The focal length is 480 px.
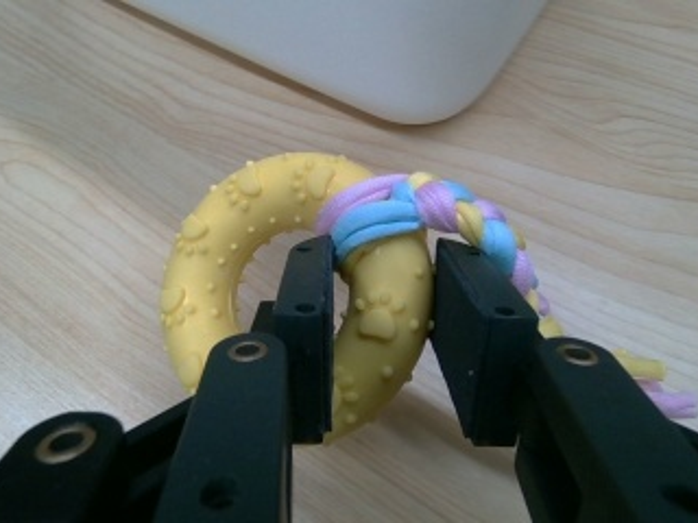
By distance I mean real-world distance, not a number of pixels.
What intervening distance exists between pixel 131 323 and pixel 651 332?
0.174 m

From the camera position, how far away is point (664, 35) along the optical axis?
8.66 inches

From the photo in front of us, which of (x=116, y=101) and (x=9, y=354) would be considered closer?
(x=9, y=354)

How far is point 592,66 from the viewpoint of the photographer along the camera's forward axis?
0.211 meters

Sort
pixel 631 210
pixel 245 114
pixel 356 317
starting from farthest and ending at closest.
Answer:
pixel 245 114 → pixel 631 210 → pixel 356 317

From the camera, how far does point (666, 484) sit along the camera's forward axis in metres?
0.049

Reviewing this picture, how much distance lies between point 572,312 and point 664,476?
0.390 ft

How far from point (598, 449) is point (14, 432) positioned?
164mm

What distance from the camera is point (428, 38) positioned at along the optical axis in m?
0.151

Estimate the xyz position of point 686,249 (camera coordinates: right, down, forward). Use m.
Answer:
(0.122, -0.004, 0.171)

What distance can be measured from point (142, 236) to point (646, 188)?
7.57 inches

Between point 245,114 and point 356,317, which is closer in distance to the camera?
point 356,317

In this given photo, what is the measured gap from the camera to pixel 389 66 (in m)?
0.166

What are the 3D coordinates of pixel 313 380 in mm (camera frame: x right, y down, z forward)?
(-6, 19, 78)

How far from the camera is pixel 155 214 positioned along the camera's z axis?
18.0cm

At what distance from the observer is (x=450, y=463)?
5.53 inches

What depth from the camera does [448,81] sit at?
0.168 meters
